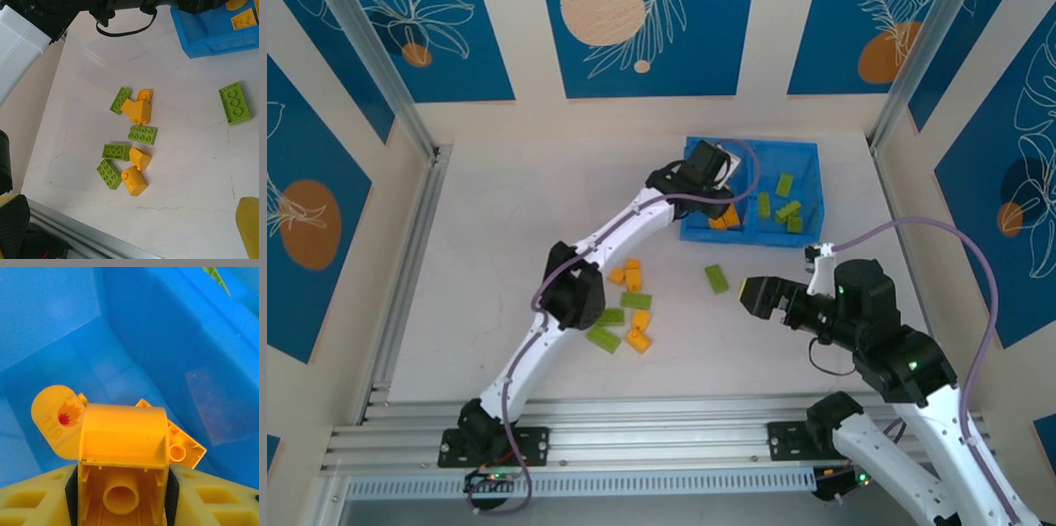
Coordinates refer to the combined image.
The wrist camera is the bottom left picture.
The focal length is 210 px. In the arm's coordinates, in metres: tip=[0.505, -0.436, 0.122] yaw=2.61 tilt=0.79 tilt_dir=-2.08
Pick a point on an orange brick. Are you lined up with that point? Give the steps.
Orange brick: at (124, 429)
Spot straight below the gripper: (122, 475)
Gap right in the picture ≈ 0.001 m
Gap up in the picture ≈ 0.017 m
Picture right, in the arm's axes = (cos(yaw), sin(yaw)) = (cos(2.61), sin(2.61)) = (-0.862, 0.507)
Picture up, in the arm's axes = (-sin(yaw), cos(yaw)) = (-0.507, -0.862)
Move = gap right * picture right + gap up * picture up = 0.001 * (-0.862, 0.507) + 0.017 * (-0.507, -0.862) = (-0.009, -0.014) m
New position = tip + move = (0.505, -0.436) + (-0.009, -0.014) = (0.496, -0.450) m
Distance to move = sqrt((-0.009)^2 + (-0.014)^2) = 0.017 m
Lined up (within 0.02 m)? 0.017 < 0.02, so yes
